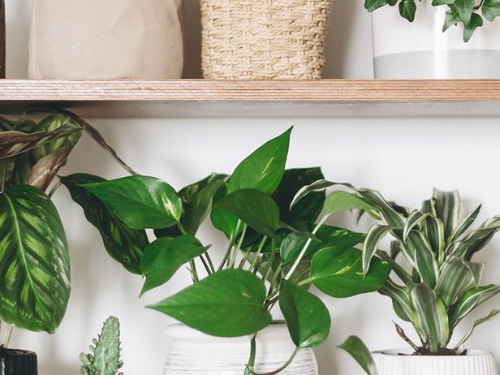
The distance of the pothos plant near (250, 252) from the white pot near (446, 45) is about 0.26m.
Measured end to end, the pothos plant near (250, 252) is approximately 0.30m.
